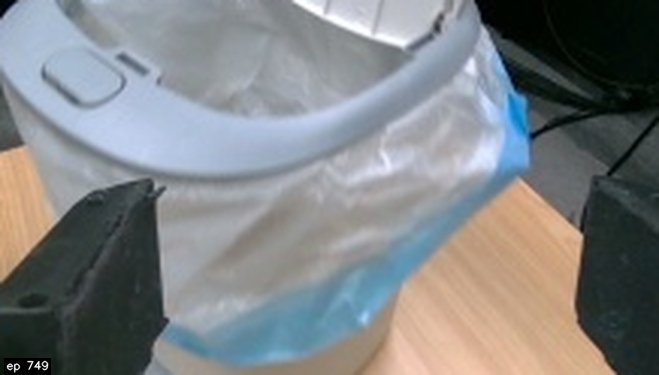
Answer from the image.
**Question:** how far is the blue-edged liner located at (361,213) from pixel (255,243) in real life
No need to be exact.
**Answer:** Approx. 4 centimetres.

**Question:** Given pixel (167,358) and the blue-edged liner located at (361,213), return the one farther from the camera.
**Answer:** Pixel (167,358).

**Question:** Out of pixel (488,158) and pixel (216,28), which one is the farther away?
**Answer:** Pixel (216,28).

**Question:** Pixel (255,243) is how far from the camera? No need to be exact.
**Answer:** Approx. 25 centimetres.

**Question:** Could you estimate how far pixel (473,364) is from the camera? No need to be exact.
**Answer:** Approx. 46 centimetres.

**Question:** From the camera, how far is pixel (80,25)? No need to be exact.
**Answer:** Approx. 33 centimetres.

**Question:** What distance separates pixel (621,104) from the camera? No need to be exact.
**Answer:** Approx. 173 centimetres.

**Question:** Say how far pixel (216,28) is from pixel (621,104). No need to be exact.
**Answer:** Approx. 159 centimetres.

